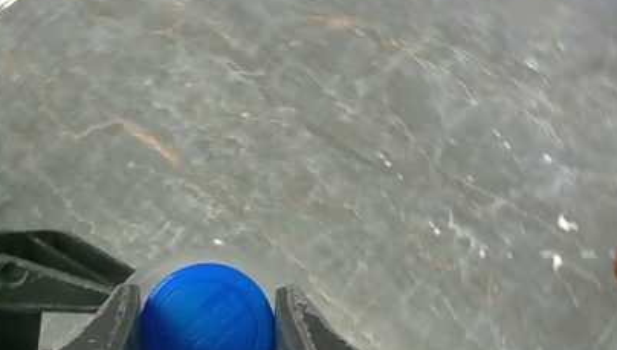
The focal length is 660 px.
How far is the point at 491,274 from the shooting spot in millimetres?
420

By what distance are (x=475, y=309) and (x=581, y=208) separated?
0.294 ft

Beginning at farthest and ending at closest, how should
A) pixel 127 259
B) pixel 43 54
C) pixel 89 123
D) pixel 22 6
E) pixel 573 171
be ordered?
pixel 22 6 > pixel 43 54 > pixel 89 123 > pixel 127 259 > pixel 573 171

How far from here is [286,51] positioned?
537 millimetres

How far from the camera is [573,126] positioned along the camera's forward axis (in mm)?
454

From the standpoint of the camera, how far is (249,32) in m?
0.555

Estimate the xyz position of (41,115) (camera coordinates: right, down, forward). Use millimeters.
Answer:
(-239, -54, 571)

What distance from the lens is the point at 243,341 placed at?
0.431 feet

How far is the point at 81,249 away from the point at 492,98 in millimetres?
314

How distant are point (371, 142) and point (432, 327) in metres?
0.139

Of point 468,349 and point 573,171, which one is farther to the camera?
point 573,171

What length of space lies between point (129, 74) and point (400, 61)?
23.1 cm

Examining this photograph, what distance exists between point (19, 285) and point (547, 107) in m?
0.366

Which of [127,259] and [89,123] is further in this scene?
[89,123]

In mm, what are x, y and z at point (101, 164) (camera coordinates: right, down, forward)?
(-171, -9, 530)

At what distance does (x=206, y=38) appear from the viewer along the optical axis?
56.4cm

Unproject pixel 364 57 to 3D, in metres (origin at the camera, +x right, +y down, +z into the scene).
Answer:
(0.040, -0.088, 0.517)

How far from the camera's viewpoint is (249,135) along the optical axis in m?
0.508

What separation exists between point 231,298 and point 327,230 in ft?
1.072

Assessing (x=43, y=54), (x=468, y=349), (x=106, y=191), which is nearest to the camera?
(x=468, y=349)

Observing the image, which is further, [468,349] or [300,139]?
[300,139]

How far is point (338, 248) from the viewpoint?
0.450 metres

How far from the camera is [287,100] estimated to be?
515mm
